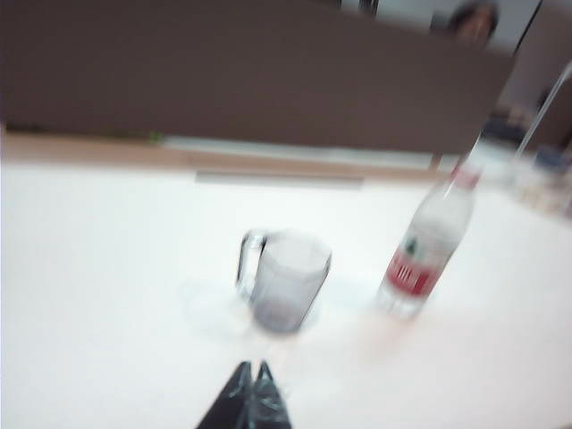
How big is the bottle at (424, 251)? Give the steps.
Real size ≈ 22.1 cm
Edge pixels: (393, 312), (469, 165)
Size in the image = √((469 − 393)² + (312 − 165)²) = 165 px
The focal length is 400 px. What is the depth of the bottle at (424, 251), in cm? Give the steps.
Depth = focal length × real size / size in the image = 400 × 22.1 / 165 = 53.6 cm
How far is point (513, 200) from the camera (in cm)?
104.5
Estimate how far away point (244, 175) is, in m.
0.814
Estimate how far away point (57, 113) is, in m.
0.751
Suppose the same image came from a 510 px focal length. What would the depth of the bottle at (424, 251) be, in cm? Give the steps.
Depth = focal length × real size / size in the image = 510 × 22.1 / 165 = 68.3 cm
